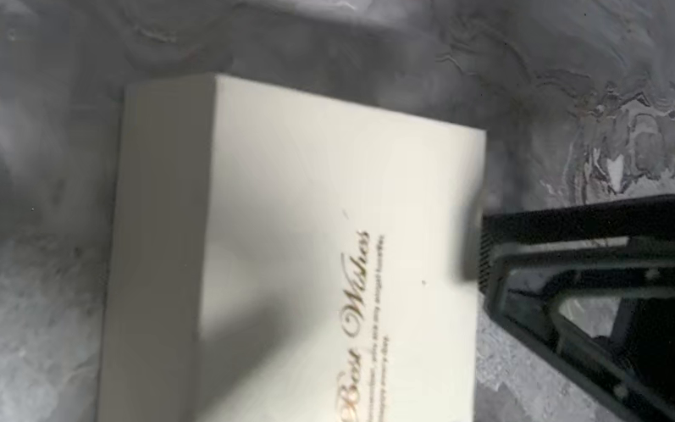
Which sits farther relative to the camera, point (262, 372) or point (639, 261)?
point (639, 261)

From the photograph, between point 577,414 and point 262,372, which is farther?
point 577,414

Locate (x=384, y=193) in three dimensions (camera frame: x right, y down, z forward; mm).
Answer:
(9, -4, 136)

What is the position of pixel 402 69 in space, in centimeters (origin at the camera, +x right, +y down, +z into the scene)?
(2.0, -4.5, 19.3)

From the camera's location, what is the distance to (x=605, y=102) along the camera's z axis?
0.320m

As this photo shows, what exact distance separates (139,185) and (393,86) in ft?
0.335

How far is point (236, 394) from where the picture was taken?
0.350ft

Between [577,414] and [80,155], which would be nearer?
[80,155]

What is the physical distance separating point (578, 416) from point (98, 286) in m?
0.267

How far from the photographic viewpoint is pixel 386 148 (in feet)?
0.445

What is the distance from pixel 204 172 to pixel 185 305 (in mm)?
23

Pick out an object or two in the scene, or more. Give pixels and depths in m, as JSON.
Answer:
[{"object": "box", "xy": [298, 323], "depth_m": 0.117}]

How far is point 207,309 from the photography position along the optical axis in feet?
0.330

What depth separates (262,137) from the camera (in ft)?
0.351

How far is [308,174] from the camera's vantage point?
11.7 cm

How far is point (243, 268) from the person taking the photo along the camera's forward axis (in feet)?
0.347

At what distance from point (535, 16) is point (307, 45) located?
14.0 centimetres

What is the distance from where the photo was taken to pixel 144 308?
0.363 ft
